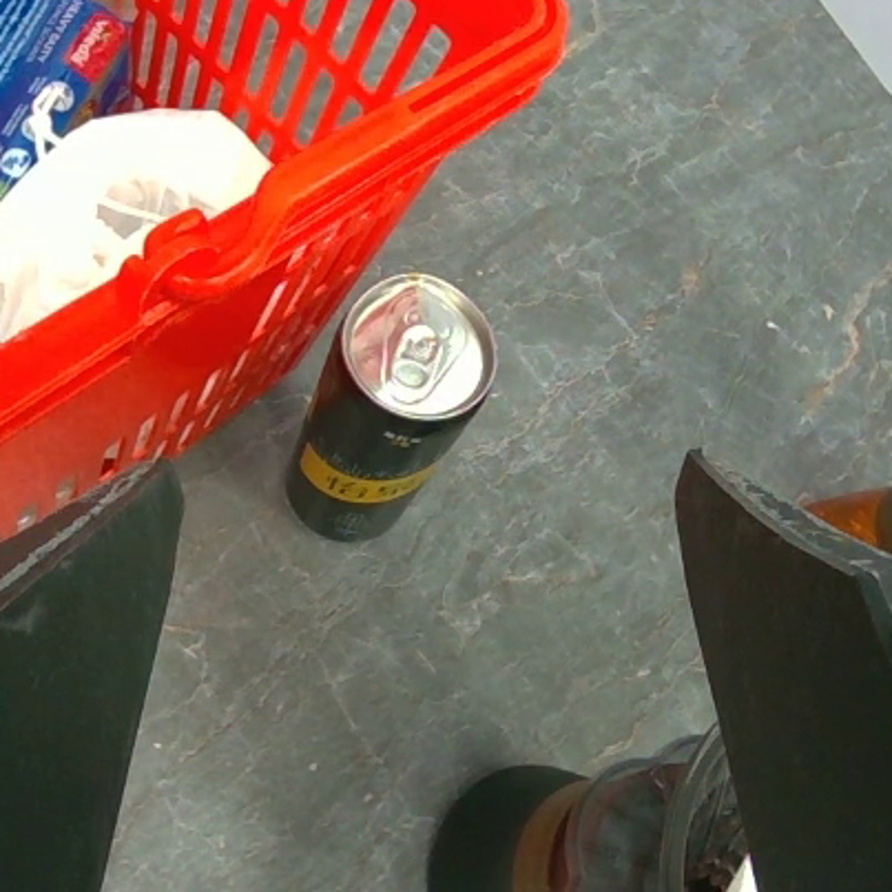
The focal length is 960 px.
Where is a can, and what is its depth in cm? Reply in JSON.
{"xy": [408, 372], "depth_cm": 31.8}
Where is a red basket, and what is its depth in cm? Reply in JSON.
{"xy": [388, 5], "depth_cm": 31.1}
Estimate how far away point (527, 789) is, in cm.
39.2
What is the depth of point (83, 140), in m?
0.361
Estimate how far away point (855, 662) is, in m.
0.088
